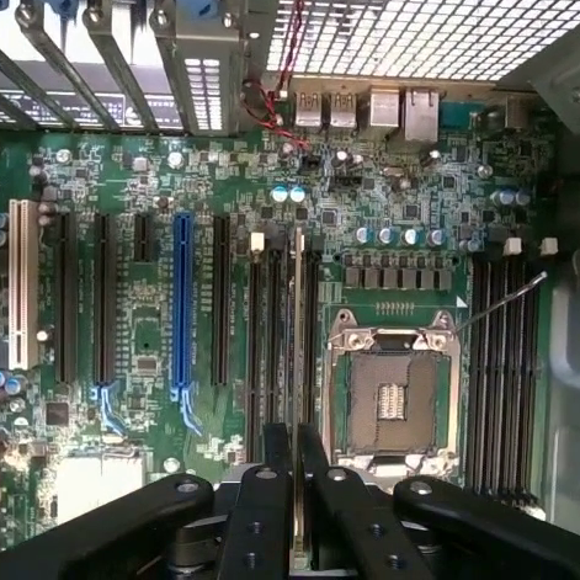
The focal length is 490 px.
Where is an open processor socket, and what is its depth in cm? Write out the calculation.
Position in the image: (392, 390)
Edges: (323, 397), (458, 398)
Span in the image = sqrt((458 - 323)^2 + (398 - 397)^2) = 135 px
True span: about 7.7 cm
Depth = focal length * true span / span in the image = 490 * 7.7 / 135 = 27.9 cm
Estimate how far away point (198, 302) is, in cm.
26.2
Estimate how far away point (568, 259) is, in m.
0.261
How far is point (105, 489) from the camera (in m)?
0.257
